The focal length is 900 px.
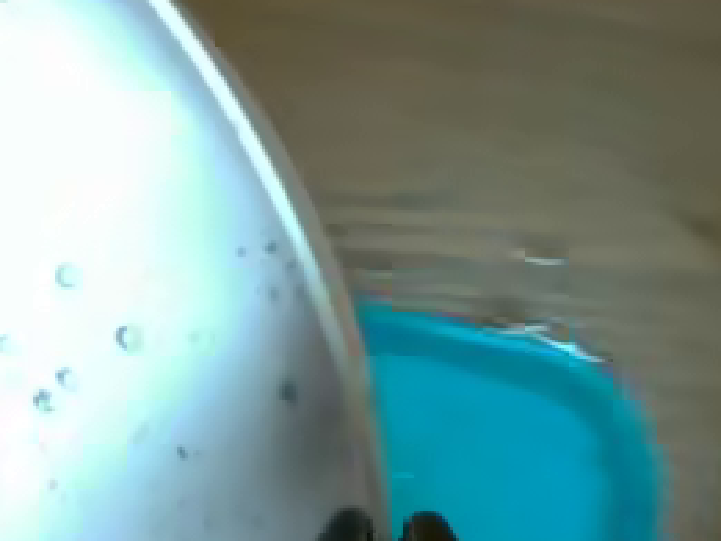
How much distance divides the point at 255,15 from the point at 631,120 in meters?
0.164

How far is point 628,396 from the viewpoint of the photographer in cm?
33.9

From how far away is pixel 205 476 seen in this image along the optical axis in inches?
4.57

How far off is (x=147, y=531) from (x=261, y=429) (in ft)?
0.083

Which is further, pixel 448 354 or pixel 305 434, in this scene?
pixel 448 354

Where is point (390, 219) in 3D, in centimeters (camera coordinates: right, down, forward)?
(1.3, -2.1, 35.8)

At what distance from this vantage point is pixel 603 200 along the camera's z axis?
356 mm

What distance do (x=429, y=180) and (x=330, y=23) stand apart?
82 mm

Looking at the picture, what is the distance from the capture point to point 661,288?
34.8 centimetres

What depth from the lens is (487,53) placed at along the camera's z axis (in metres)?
0.372

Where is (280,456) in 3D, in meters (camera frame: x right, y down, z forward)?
(-0.010, 0.022, 0.109)

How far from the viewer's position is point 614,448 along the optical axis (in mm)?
330

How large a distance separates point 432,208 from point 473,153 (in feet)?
0.095

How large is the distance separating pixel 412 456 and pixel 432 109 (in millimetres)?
140

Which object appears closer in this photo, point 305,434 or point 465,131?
point 305,434

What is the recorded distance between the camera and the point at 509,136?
36.4 cm

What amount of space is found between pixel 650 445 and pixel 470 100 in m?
0.153

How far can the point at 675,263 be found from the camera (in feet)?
1.146

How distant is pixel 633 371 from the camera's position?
13.44 inches

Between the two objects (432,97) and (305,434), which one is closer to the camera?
(305,434)

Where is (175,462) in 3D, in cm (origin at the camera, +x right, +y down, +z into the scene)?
(-2.4, 2.5, 11.8)
